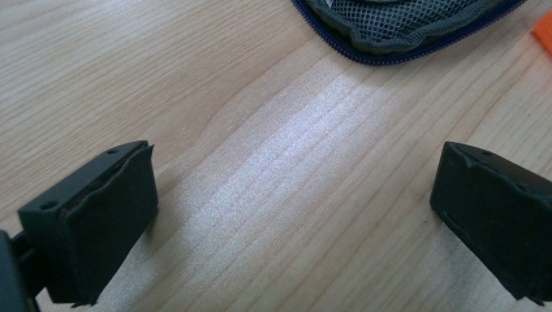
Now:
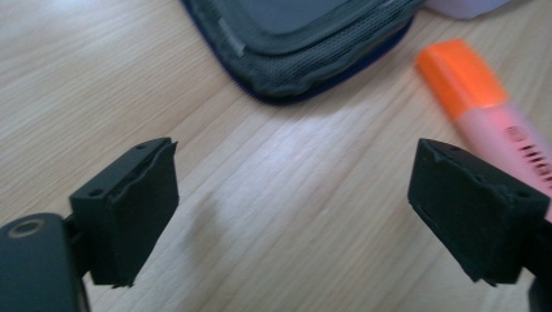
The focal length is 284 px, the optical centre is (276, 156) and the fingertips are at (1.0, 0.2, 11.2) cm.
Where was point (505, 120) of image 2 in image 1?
out of view
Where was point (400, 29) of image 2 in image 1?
out of view
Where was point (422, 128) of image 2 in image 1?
[545, 102]
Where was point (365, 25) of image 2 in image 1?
out of view
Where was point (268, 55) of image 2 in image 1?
[368, 2]
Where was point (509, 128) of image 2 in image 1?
out of view
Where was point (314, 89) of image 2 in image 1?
[421, 47]
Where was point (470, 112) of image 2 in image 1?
out of view
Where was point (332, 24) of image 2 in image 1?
out of view
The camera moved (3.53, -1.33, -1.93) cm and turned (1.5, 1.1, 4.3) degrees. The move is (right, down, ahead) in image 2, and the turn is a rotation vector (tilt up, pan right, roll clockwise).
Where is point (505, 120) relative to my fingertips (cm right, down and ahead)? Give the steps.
In image 1: out of view, so can't triangulate
Estimated depth ≈ 12.2 cm
Right of the camera ≈ 10.0 cm
Down from the camera ≈ -1.6 cm
From the fingertips = (right, down, depth) − fingertips = (10.0, -1.6, 12.2) − (1.0, 0.2, 11.2) = (9.0, -1.8, 1.0) cm
Between the fingers? no
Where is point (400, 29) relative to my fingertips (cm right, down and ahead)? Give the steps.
In image 1: out of view, so can't triangulate
Estimated depth ≈ 13.4 cm
Right of the camera = (x − centre x) × depth / focal length = (400 − 276) × 13.4 / 284 = 5.9 cm
Down from the camera = (y − centre y) × depth / focal length = (29 − 156) × 13.4 / 284 = -6.0 cm
From the fingertips = (right, down, depth) − fingertips = (5.9, -6.0, 13.4) − (1.0, 0.2, 11.2) = (4.9, -6.2, 2.2) cm
Between the fingers? no
